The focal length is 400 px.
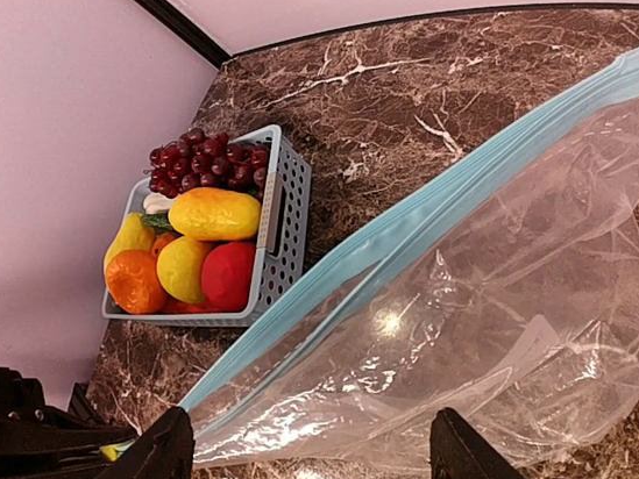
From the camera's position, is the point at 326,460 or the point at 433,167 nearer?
the point at 326,460

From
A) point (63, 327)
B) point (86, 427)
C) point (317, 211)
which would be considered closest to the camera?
point (86, 427)

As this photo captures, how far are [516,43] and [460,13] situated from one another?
4.10 inches

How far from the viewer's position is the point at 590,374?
9.38 inches

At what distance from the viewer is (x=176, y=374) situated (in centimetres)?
48.4

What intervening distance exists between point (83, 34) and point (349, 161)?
535 millimetres

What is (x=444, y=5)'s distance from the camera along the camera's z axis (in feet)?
1.513

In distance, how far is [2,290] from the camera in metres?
0.509

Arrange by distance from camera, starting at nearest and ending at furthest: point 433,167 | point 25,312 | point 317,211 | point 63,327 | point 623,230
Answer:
1. point 623,230
2. point 433,167
3. point 317,211
4. point 25,312
5. point 63,327

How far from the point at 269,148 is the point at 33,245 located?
1.469 feet

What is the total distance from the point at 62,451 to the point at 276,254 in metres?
0.272

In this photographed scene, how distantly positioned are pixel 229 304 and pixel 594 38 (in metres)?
0.473

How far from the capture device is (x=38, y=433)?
13.1 cm

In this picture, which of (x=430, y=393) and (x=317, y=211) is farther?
(x=317, y=211)

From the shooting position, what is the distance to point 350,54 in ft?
1.707

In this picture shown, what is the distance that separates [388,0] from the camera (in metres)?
0.492

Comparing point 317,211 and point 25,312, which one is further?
point 25,312

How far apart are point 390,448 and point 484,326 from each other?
0.423ft

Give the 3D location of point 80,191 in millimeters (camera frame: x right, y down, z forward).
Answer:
(-414, -82, 604)

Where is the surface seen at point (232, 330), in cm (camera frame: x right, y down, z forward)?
(-10.3, 10.8, 45.7)

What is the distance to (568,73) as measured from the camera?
1.081 feet

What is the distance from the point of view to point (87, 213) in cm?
62.0

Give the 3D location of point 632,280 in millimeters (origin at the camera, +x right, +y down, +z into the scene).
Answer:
(244, 34, 244)
